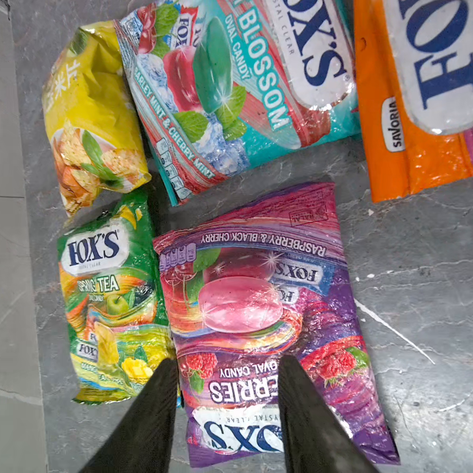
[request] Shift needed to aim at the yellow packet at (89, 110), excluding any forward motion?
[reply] Just 3.8 in to the left and 2.8 in up.
